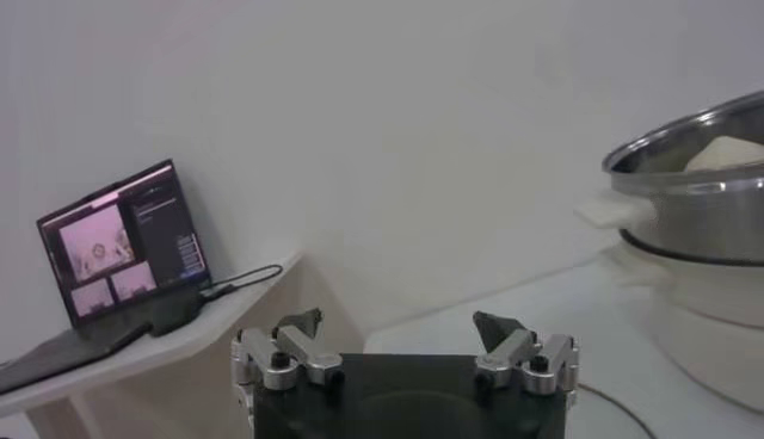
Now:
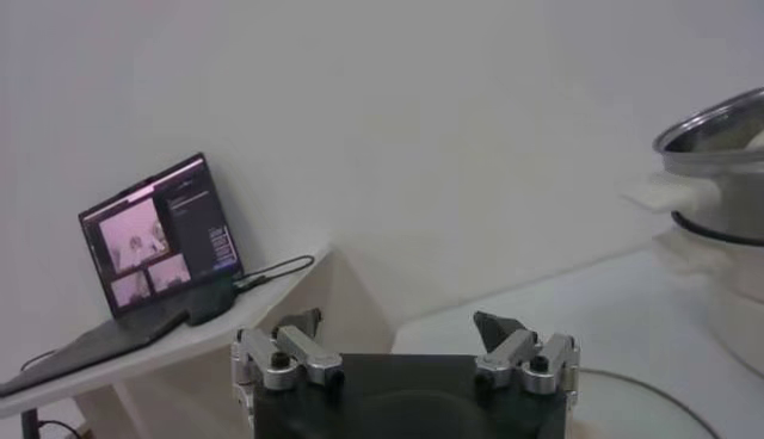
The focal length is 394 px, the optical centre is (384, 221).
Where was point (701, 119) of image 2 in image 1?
[645, 141]
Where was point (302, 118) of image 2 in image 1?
[273, 127]
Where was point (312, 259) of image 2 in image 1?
[280, 268]
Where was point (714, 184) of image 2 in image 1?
[651, 203]
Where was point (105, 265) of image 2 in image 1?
[65, 273]
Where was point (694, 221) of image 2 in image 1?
[638, 237]
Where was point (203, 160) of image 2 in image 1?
[171, 166]
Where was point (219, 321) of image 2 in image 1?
[183, 331]
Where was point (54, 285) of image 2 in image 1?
[7, 294]
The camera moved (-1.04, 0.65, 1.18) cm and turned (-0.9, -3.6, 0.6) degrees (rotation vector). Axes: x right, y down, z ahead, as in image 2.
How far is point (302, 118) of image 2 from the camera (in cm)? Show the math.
In image 1: (273, 127)
Lens distortion: small
With the camera's turn undone = (273, 127) rotated by (0.9, 3.6, -0.6) degrees = (298, 123)
Shift in y = 123 − 118 = 5 px, too small to triangulate
Estimated depth ≈ 74.2 cm
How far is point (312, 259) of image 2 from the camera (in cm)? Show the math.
In image 1: (280, 268)
Lens distortion: small
With the camera's turn undone = (280, 268) rotated by (0.9, 3.6, -0.6) degrees = (307, 262)
Shift in x = 307 − 312 = -5 px, too small to triangulate
Estimated depth ≈ 64.0 cm
